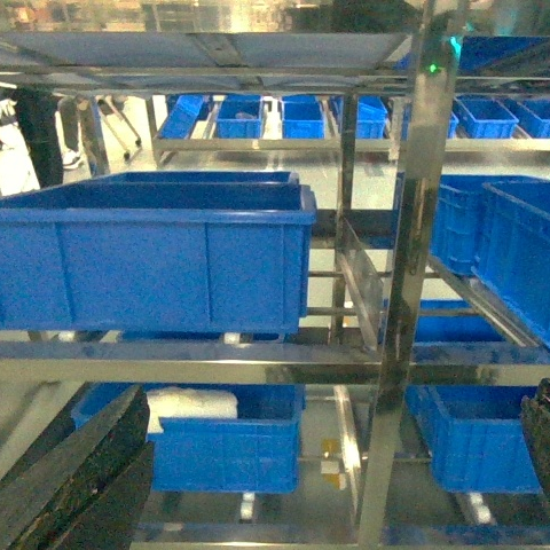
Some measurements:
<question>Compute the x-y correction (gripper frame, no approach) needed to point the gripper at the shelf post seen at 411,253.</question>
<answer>Go 11.0 centimeters right and 15.3 centimeters down.</answer>
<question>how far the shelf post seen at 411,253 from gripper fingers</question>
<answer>Estimated at 41.4 centimeters.</answer>
